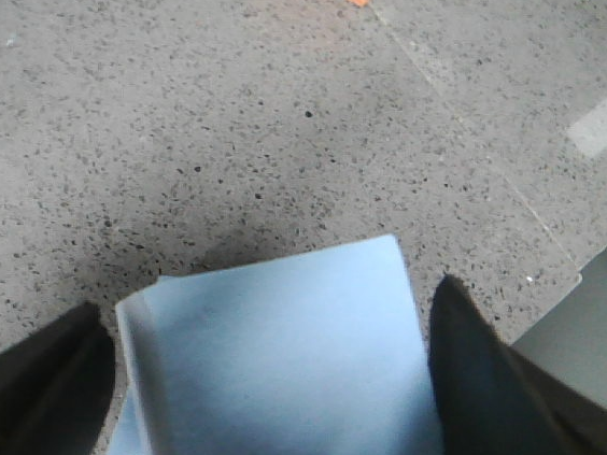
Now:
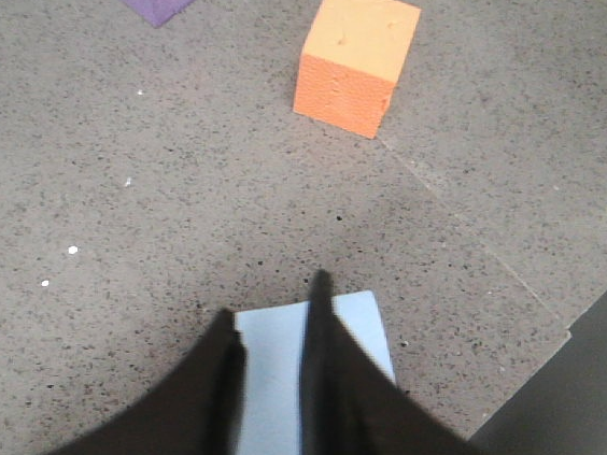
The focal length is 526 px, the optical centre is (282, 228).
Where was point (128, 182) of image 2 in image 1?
[11, 40]
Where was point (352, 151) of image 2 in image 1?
[334, 21]
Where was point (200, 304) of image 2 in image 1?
[110, 222]
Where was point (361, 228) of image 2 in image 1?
[336, 130]
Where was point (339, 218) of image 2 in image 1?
[309, 115]
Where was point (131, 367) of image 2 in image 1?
[10, 303]
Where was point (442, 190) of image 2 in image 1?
[447, 86]
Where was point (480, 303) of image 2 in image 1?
[478, 236]
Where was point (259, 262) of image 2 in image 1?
[196, 168]
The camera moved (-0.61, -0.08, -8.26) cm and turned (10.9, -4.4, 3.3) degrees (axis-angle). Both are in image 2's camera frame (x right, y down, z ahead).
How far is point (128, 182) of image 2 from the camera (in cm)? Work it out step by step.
Match in image 1: (11, 40)
Lens distortion: small
With the camera's turn undone = (11, 40) rotated by (-10.9, 4.4, -3.3) degrees = (64, 165)
Parallax in x = 64 − 128 = -64 px
Pixels from centre = 64 − 282 = -218 px
Depth = (focal length × move right − pixels from centre × move ahead) ÷ parallax = (526 × (-0.61) − (-218) × (-8.26)) ÷ (-64) = (-320.86 − 1800.68) ÷ (-64) = -2121.54 ÷ (-64) = 33.1 cm
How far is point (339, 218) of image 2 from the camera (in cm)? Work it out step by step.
Match in image 1: (309, 115)
Lens distortion: small
With the camera's turn undone = (309, 115) rotated by (-10.9, 4.4, -3.3) degrees = (345, 214)
Parallax in x = 345 − 339 = 6 px, too small to triangulate
Estimated depth ≈ 33.8 cm
